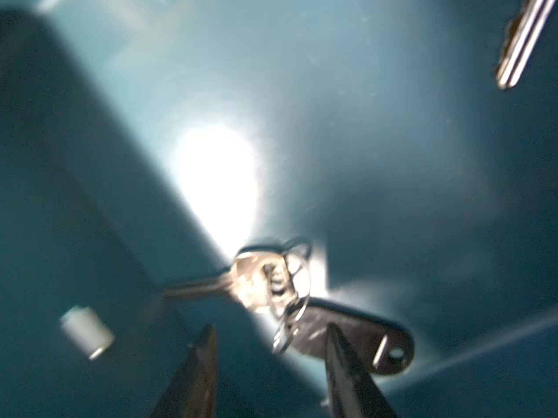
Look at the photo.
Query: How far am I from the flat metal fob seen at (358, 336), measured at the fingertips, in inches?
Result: 1.6 in.
